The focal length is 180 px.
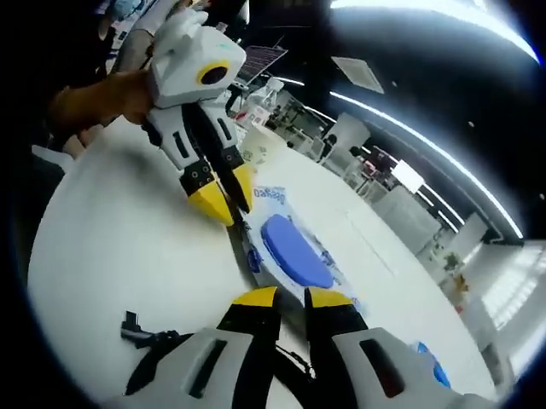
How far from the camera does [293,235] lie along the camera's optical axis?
0.214 metres

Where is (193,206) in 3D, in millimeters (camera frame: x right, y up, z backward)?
(-101, 3, -172)

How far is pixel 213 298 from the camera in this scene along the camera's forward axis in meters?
0.112

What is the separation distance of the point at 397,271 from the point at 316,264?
0.353 m

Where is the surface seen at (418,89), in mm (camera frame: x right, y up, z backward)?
(2068, 1932, -1905)

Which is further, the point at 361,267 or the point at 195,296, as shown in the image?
the point at 361,267

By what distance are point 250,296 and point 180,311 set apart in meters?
0.051

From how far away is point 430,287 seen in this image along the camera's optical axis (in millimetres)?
517

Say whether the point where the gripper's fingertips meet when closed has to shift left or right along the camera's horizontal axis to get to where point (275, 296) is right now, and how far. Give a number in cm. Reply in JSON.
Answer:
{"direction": "left", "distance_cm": 2.0}

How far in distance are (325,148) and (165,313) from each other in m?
3.502

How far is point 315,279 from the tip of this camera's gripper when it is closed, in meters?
0.045

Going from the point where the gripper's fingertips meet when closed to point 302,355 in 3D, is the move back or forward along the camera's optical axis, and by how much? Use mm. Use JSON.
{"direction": "back", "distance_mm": 19}

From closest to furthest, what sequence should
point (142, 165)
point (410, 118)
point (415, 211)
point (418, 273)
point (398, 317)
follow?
point (142, 165), point (398, 317), point (418, 273), point (415, 211), point (410, 118)

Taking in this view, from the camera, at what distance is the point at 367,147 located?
465.3 centimetres

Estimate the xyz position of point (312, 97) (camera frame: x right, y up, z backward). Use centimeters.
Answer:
(65.6, 327.6, -458.9)

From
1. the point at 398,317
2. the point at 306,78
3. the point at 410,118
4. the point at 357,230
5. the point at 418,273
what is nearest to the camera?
the point at 398,317

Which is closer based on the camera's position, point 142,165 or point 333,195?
point 142,165

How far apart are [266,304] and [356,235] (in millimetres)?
378

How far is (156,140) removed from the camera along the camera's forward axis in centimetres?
11.6

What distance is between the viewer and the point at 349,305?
8.3 centimetres

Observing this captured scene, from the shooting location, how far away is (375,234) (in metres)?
0.561

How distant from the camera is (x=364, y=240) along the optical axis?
1.406ft

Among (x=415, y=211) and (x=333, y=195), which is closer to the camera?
(x=333, y=195)

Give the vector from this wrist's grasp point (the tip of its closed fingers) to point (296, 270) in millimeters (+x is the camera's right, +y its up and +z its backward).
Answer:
(-6, -1, -34)

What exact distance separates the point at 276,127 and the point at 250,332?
5551mm

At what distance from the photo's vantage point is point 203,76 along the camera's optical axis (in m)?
0.098

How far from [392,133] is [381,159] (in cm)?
127.0
